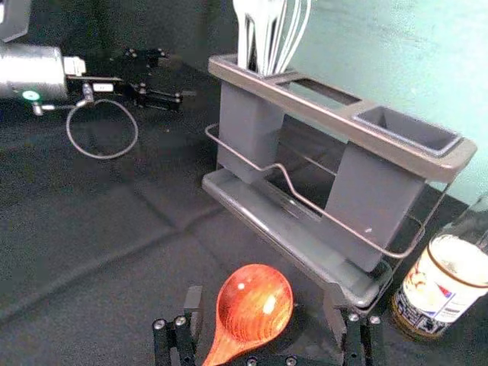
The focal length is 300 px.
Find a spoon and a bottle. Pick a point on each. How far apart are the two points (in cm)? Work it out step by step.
Spoon: at (255, 300), depth: about 25.6 cm
Bottle: at (447, 278), depth: about 21.2 cm
Offset in the image plane: about 13.9 cm
Depth offset = 25.6 - 21.2 = 4.4 cm
Distance = sqrt(offset in the image plane^2 + depth offset^2) = sqrt(13.9^2 + 4.4^2) = 14.6 cm
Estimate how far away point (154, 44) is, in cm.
80.4
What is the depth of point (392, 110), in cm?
23.4
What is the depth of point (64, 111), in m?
0.508
